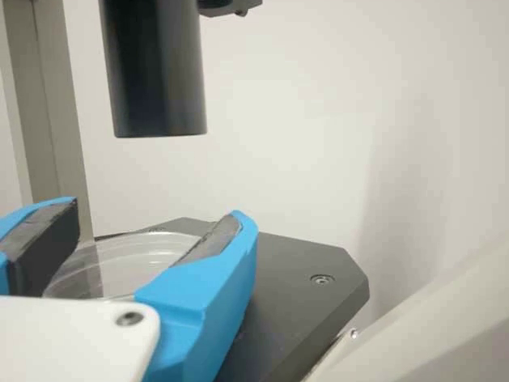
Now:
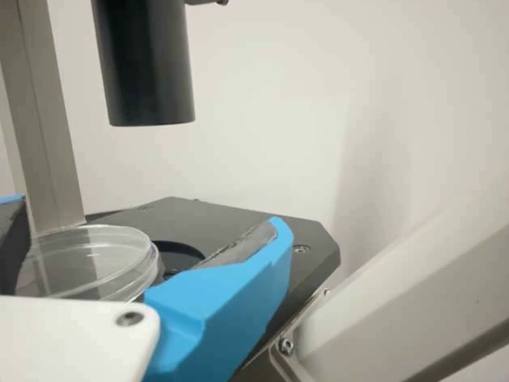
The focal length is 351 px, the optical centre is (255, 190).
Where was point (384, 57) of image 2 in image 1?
[417, 65]
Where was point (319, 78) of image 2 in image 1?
[345, 89]
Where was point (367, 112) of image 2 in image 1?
[398, 124]
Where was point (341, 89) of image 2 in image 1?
[368, 100]
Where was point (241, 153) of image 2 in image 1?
[262, 167]
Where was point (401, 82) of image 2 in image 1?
[436, 91]
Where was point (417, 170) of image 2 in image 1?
[455, 187]
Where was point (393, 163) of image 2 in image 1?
[428, 178]
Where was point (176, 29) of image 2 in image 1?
[187, 34]
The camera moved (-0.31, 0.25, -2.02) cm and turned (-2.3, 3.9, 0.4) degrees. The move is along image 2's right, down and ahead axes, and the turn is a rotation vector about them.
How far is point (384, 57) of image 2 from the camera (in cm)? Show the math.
In image 1: (417, 65)
Lens distortion: small
Without the rotation = (417, 65) rotated by (2.3, -3.9, -0.4) degrees = (390, 52)
Disparity in x = 390 - 384 = 6 px, too small to triangulate
Depth: about 32.2 cm
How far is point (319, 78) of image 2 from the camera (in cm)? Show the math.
In image 1: (345, 89)
Lens distortion: small
Without the rotation = (345, 89) rotated by (2.3, -3.9, -0.4) degrees = (320, 75)
Disparity in y = 75 - 78 = -3 px, too small to triangulate
Depth: about 36.7 cm
